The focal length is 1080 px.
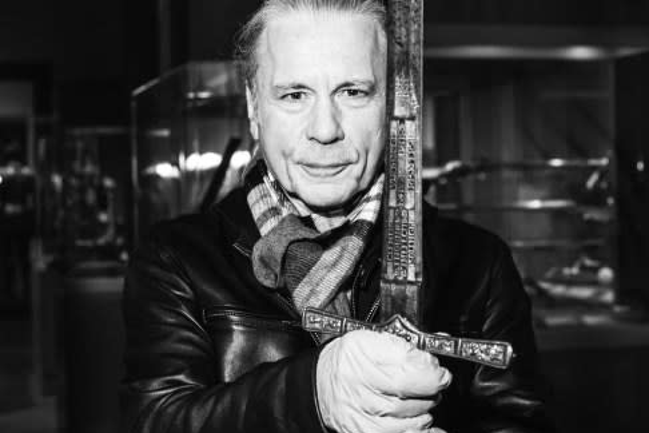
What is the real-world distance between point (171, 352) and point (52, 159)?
4707mm

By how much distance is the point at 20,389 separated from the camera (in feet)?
18.4

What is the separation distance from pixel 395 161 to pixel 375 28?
1.22 feet

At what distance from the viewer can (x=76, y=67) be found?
5316 mm

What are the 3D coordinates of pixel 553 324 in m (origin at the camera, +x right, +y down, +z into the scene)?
(0.98, 0.46, 4.62)

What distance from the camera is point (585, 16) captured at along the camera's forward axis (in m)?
4.61

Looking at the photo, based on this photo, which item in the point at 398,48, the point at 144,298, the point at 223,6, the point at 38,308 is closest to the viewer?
the point at 398,48

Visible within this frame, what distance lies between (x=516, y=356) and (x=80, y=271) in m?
3.64

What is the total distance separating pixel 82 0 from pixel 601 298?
2.76 meters

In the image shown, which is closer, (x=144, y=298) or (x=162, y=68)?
(x=144, y=298)

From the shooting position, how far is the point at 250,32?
1.66 metres

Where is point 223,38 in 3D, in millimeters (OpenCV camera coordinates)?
(-435, -768, 4648)

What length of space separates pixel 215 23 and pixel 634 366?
2.34m

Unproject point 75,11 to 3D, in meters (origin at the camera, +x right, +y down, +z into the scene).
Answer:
(-1.18, -0.97, 5.09)

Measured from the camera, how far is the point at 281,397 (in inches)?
53.4

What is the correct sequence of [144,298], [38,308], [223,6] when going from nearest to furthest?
[144,298], [223,6], [38,308]

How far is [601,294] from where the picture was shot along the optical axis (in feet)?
15.9

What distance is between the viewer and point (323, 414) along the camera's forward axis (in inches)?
52.2

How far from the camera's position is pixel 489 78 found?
489 centimetres

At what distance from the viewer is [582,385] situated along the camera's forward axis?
4575 mm

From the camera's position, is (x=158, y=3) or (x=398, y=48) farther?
(x=158, y=3)

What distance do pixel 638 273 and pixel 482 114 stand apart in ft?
3.29
